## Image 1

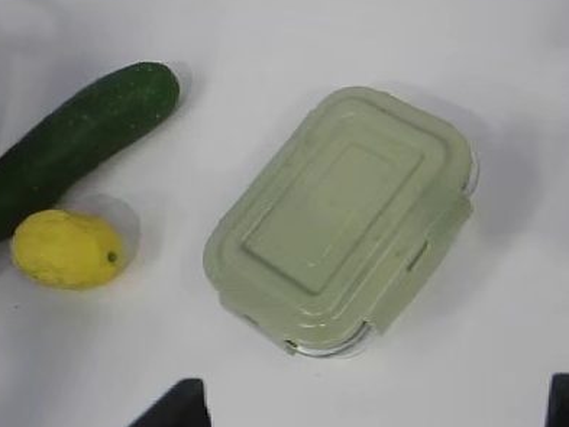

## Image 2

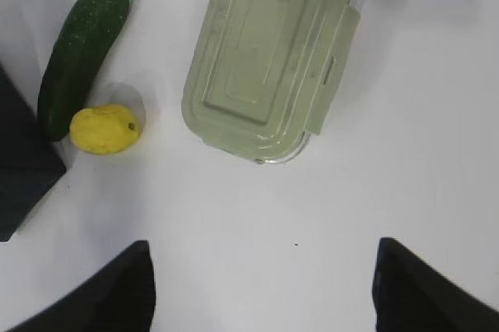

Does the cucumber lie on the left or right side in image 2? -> Left.
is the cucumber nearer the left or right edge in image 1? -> Left.
